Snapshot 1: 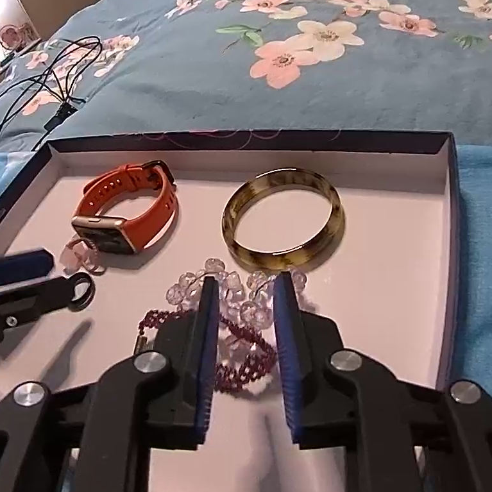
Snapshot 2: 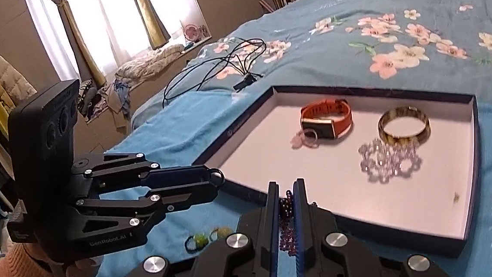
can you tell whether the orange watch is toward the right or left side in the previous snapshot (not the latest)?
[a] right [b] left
[b]
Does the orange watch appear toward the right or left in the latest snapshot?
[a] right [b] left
[a]
